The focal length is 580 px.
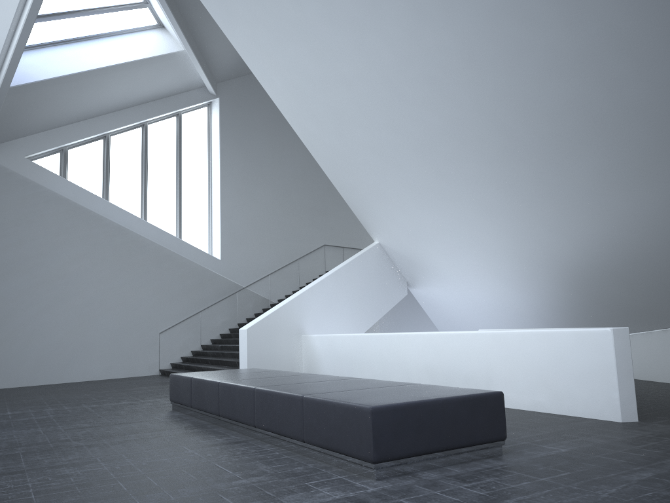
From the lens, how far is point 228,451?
19.2ft

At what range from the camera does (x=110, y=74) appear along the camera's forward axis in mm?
16192

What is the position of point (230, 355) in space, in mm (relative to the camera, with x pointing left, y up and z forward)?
(2836, -2818, 15767)

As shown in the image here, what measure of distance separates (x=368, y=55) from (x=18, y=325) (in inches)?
452

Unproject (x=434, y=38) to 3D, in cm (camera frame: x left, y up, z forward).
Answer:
(-147, 316, 860)

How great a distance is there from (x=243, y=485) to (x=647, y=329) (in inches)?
374

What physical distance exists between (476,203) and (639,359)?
14.7 feet

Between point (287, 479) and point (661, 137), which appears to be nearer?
point (287, 479)

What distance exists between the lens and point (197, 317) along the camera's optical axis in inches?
752

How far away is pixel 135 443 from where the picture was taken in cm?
647

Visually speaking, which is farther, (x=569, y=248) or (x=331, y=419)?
(x=569, y=248)

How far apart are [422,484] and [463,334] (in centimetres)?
488

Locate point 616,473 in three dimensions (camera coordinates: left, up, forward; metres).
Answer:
(-2.18, -1.72, 4.49)

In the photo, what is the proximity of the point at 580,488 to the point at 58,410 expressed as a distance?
334 inches

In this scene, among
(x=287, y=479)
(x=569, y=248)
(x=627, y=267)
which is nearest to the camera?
(x=287, y=479)

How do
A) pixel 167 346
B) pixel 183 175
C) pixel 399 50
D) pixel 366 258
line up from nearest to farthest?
pixel 399 50 < pixel 366 258 < pixel 167 346 < pixel 183 175

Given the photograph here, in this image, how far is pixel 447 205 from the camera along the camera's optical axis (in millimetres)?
12542

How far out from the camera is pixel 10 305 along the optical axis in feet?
49.3

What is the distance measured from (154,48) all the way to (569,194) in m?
13.0

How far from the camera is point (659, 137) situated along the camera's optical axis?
7351mm

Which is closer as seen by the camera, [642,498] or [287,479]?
[642,498]

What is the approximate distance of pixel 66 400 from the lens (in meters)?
11.3

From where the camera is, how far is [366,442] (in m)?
4.61
